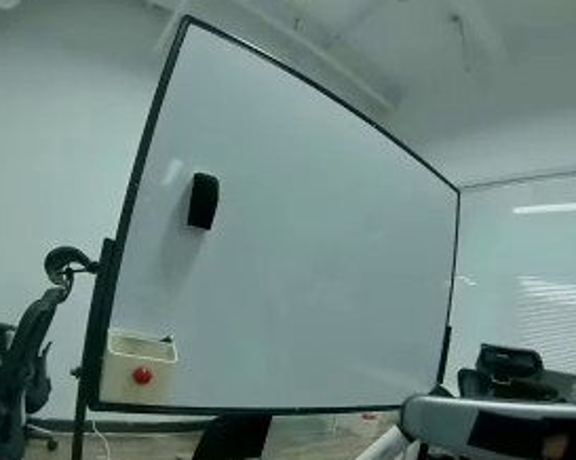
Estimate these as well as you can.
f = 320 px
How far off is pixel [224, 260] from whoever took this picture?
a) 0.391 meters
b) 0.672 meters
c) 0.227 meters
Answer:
b
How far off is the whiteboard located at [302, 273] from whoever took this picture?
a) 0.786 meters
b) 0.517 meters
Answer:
a
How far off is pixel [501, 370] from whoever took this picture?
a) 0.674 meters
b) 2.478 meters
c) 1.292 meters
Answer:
c
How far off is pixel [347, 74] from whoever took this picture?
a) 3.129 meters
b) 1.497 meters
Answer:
a
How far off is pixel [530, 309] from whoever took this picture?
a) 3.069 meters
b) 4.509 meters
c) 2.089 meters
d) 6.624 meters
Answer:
c
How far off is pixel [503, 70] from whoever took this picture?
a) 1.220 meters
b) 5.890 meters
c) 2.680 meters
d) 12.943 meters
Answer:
c
